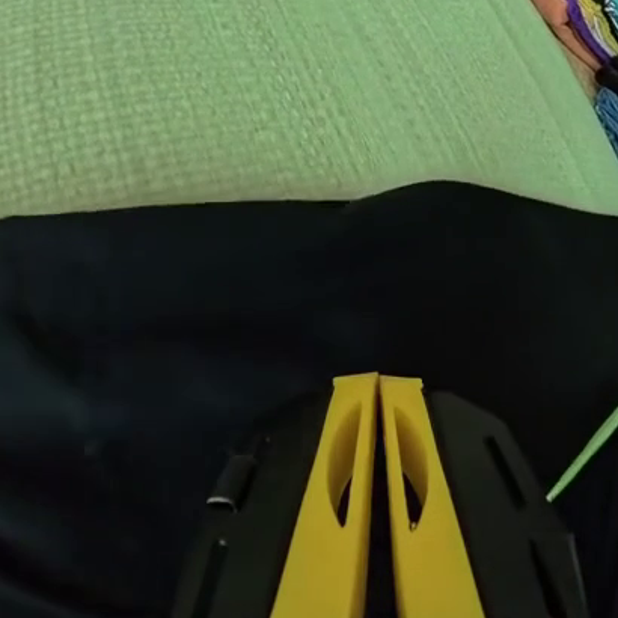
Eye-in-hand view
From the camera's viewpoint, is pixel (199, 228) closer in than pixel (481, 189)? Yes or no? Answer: yes
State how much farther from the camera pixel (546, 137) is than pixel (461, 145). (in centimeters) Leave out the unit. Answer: 8.9
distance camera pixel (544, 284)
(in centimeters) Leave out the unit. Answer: 33.1
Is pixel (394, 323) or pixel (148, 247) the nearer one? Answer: pixel (148, 247)
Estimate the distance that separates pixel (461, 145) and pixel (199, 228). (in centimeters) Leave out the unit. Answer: 25.1
